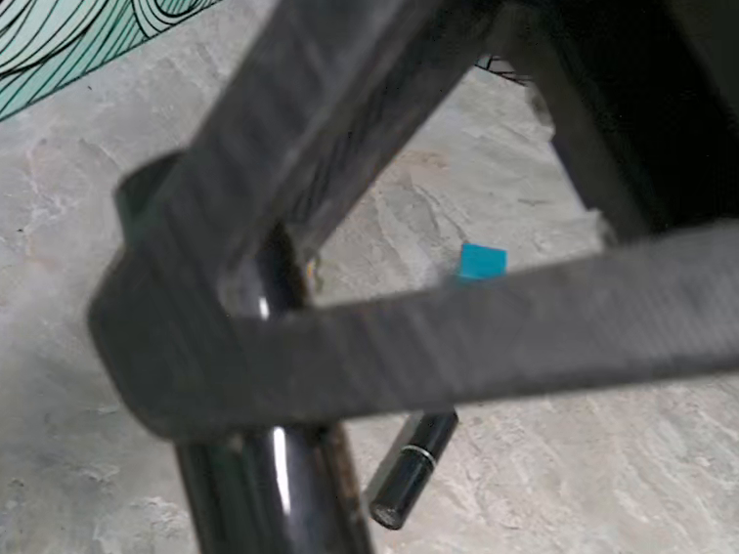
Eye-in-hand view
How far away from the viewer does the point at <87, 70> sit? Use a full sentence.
Measured from the camera, the point at <87, 70> is 660 millimeters away.
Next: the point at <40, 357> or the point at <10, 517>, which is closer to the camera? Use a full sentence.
Depth-wise, of the point at <40, 357> and the point at <10, 517>, the nearer is the point at <10, 517>.
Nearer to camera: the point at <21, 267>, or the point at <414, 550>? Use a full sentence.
Comparing how far the point at <21, 267> and the point at <414, 550> are from the camera, the nearer is the point at <414, 550>.
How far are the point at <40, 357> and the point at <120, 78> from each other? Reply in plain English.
Straight-line distance, the point at <40, 357> to the point at <120, 78>: 316 millimeters.
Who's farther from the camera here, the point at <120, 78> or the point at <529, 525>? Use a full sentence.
For the point at <120, 78> versus the point at <529, 525>, the deeper object is the point at <120, 78>.
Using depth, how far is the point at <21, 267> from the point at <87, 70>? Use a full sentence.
A string stretched from the point at <21, 267> to the point at <87, 70> would measure 290 millimeters.
